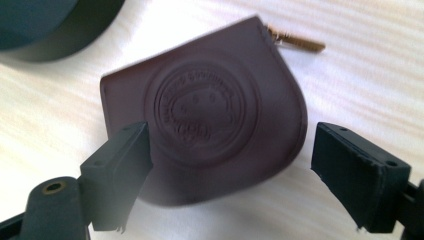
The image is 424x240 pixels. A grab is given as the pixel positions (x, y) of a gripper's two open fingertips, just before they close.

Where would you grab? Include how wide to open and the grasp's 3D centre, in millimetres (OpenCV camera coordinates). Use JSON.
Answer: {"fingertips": [[296, 66], [317, 24]], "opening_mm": 27, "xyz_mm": [57, -45, 130]}

